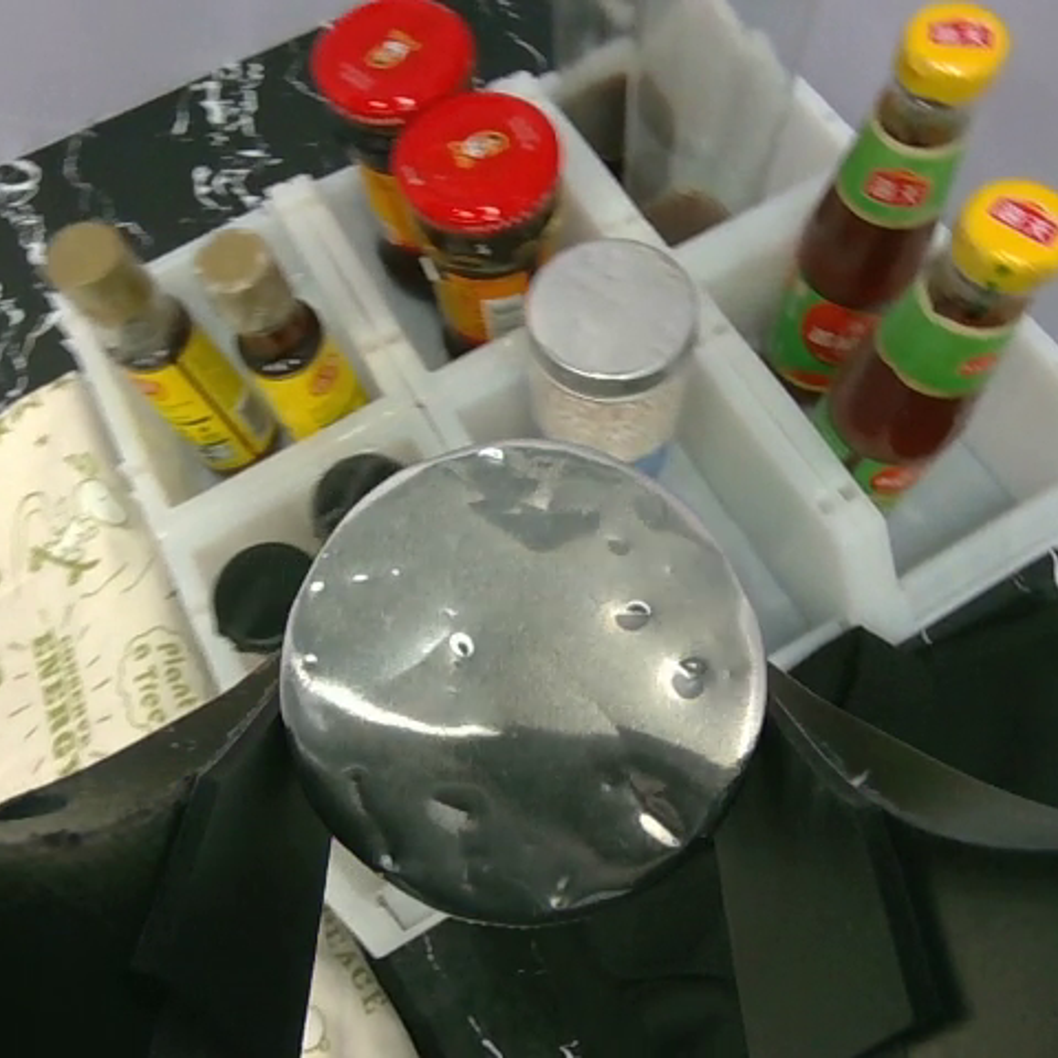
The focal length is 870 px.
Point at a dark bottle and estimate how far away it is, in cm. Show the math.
Pixel: (865, 243)
Endpoints: (836, 177), (932, 225)
Size in the image = √((932 − 836)² + (225 − 177)²) = 107 px
Actual size ≈ 4.0 cm
Distance from the camera = focal length × actual size / size in the image = 870 × 4.0 / 107 = 32.5 cm
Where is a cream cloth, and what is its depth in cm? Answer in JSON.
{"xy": [7, 638], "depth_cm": 38.8}
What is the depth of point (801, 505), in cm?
34.3
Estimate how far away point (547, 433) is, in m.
0.333
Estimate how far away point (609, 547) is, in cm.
10.2
